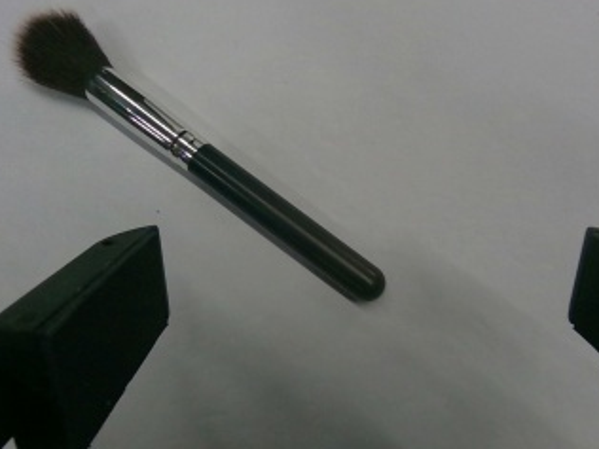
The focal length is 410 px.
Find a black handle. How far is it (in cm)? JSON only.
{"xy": [323, 254], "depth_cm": 13.0}
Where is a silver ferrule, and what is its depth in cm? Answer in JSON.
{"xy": [114, 95], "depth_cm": 14.0}
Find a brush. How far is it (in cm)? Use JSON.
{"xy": [61, 57], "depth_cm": 14.0}
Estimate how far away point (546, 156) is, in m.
0.14
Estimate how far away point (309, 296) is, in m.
0.14
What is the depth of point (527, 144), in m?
0.14
